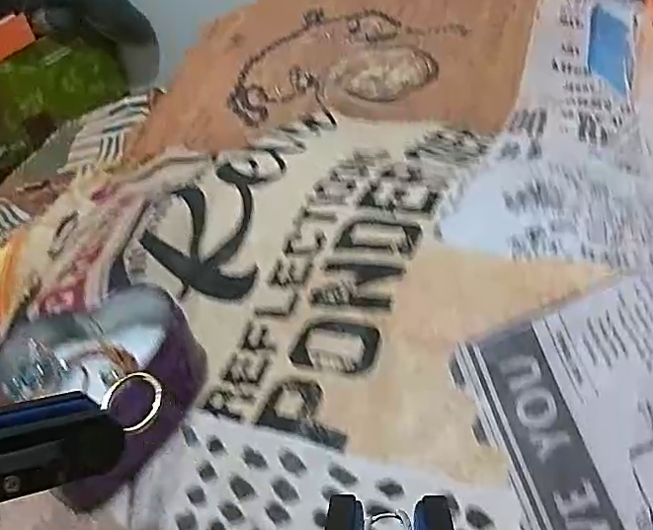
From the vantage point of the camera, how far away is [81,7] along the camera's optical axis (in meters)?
1.54

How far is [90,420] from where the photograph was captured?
15.9 cm

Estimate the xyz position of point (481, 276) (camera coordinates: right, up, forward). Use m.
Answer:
(0.068, -0.004, 0.265)

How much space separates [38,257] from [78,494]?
16.00 inches

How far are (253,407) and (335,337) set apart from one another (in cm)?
4.7

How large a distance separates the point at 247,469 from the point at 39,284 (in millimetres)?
239

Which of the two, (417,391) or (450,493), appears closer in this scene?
(450,493)

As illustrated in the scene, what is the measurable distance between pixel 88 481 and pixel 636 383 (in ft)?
0.73

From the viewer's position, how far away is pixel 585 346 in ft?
0.75

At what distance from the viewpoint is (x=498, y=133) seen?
1.571 ft

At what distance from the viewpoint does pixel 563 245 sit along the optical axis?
0.896 ft

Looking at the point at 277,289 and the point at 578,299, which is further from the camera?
the point at 277,289

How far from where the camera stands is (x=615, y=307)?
236mm

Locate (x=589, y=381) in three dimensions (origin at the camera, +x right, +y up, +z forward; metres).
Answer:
(0.103, -0.044, 0.220)

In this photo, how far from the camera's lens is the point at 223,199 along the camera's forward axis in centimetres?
36.1

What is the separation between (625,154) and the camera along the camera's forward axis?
0.43 meters

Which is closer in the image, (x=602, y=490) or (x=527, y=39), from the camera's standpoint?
(x=602, y=490)
